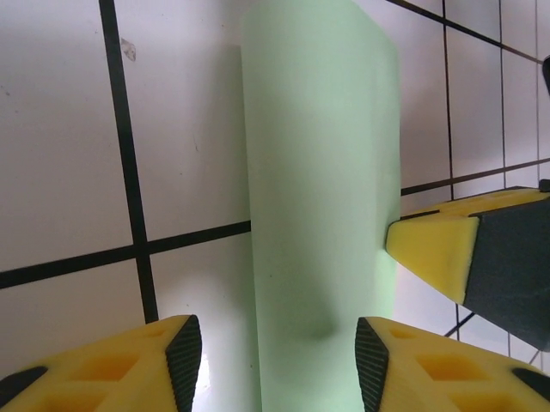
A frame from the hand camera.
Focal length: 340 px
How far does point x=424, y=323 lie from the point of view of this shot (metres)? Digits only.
0.202
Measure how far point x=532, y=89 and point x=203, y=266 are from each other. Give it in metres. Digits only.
0.374
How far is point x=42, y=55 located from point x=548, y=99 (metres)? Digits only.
0.458
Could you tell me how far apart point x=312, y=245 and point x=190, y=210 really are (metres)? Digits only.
0.039
